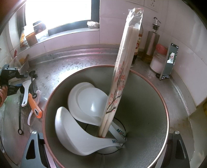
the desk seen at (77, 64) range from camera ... 30.2 centimeters
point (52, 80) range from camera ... 24.5 centimeters
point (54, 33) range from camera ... 30.4 centimeters
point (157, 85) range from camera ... 25.2 centimeters
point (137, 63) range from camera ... 33.3 centimeters
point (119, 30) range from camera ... 27.4 centimeters
